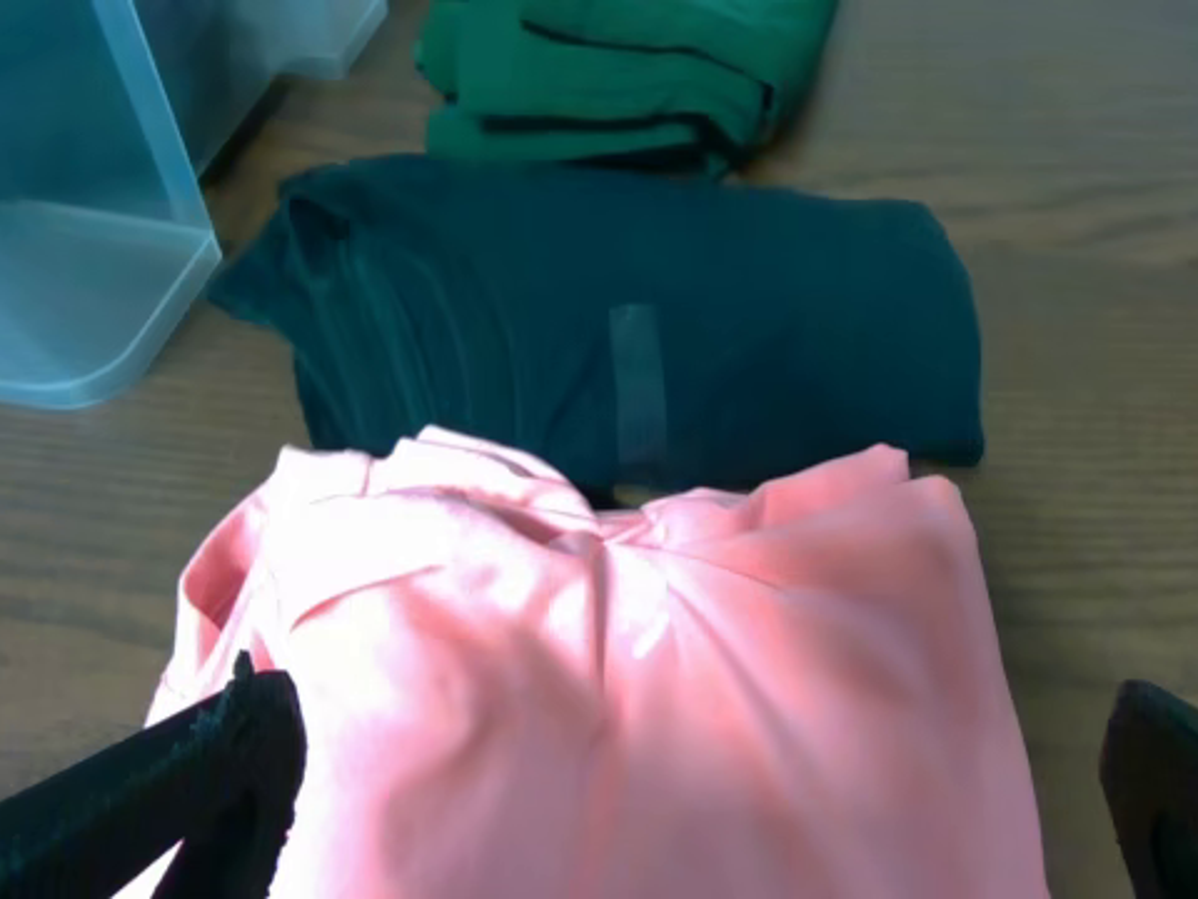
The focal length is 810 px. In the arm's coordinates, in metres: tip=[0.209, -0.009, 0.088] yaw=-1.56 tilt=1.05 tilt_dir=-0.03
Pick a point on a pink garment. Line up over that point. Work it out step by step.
Pink garment: at (662, 700)
Where the gripper would land: (678, 844)
Error right in the image ≈ -0.004 m
Error up in the image ≈ 0.025 m
Image right, in the arm's axes = (cos(yaw), sin(yaw)) = (cos(-1.56), sin(-1.56)) = (0.011, -1.000)
Image up, in the arm's axes = (-sin(yaw), cos(yaw)) = (1.000, 0.011)
Move = error right × image right + error up × image up = -0.004 × (0.011, -1.000) + 0.025 × (1.000, 0.011) = (0.025, 0.004) m
Target = tip + move = (0.209, -0.009) + (0.025, 0.004) = (0.234, -0.005) m
Distance to move = √(0.025² + 0.004²) = 0.025 m
Already lined up (within 0.02 m)? 0.025 ≥ 0.02, so no
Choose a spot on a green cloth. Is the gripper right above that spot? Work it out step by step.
Green cloth: at (677, 333)
Where the gripper would land: (678, 844)
Error right in the image ≈ -0.004 m
Error up in the image ≈ 0.127 m
Image right, in the arm's axes = (cos(yaw), sin(yaw)) = (cos(-1.56), sin(-1.56)) = (0.011, -1.000)
Image up, in the arm's axes = (-sin(yaw), cos(yaw)) = (1.000, 0.011)
Move = error right × image right + error up × image up = -0.004 × (0.011, -1.000) + 0.127 × (1.000, 0.011) = (0.127, 0.005) m
Target = tip + move = (0.209, -0.009) + (0.127, 0.005) = (0.336, -0.004) m
Distance to move = √(0.127² + 0.005²) = 0.127 m
Lined up (within 0.02 m)? 0.127 ≥ 0.02, so no
